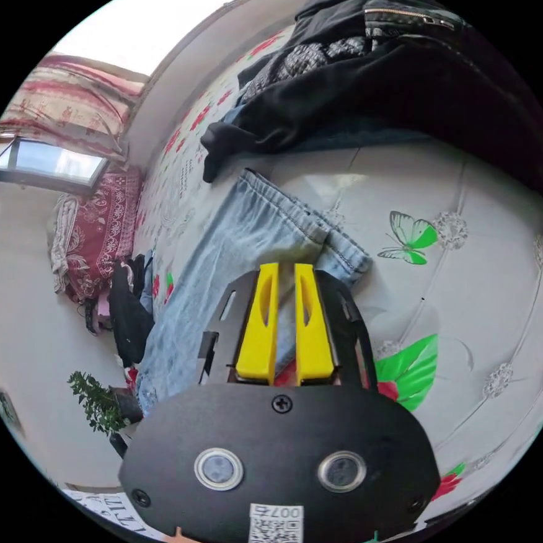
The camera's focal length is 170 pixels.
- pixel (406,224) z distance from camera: 114 millimeters
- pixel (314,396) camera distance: 46 millimeters
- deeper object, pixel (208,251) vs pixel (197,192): Pixel (197,192)
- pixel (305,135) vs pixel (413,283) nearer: Pixel (413,283)
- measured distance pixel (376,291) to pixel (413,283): 31 millimeters
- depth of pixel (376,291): 125 millimeters
